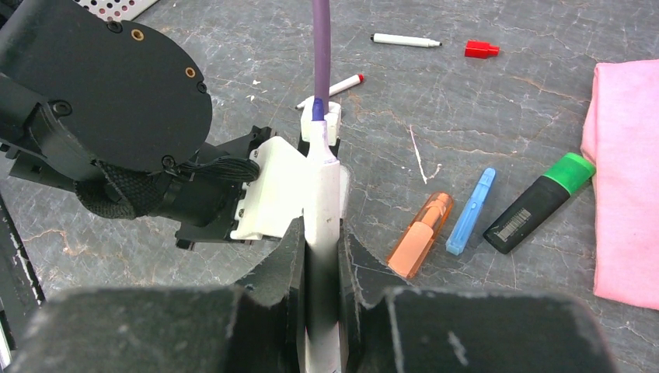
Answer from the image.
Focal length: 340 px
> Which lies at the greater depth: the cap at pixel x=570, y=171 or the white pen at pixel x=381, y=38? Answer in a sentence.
From the camera's viewpoint, the farther of the cap at pixel x=570, y=171 and the white pen at pixel x=381, y=38 is the white pen.
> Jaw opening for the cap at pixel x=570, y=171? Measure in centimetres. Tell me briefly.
The cap at pixel x=570, y=171 is approximately 3.1cm in width.
